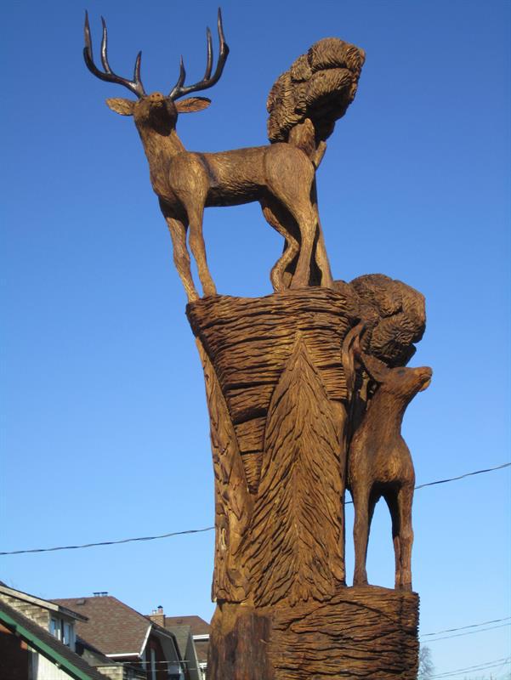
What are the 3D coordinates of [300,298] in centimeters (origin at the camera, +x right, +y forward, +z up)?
(37, 907, 34)

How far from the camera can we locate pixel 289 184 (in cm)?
994

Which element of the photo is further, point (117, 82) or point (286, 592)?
point (117, 82)

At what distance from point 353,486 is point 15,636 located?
41.5 ft

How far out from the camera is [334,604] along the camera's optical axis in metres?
8.50

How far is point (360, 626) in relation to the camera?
8375 millimetres

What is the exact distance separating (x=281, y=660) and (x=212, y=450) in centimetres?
193

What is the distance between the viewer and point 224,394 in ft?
30.5

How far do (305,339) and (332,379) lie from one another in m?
0.40

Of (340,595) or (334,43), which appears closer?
(340,595)

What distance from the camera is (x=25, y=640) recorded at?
1995 centimetres

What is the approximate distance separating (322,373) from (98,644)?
66.6 feet

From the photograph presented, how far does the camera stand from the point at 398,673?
8.42 m

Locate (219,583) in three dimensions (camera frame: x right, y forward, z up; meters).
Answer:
(-0.29, 8.98, -1.98)

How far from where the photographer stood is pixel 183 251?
10.1 meters

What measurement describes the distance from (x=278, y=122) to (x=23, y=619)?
1489cm

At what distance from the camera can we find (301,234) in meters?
9.92

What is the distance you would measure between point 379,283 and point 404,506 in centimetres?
197

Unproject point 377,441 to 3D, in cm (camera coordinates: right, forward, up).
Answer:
(104, 943, -87)

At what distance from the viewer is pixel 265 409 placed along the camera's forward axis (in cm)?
909
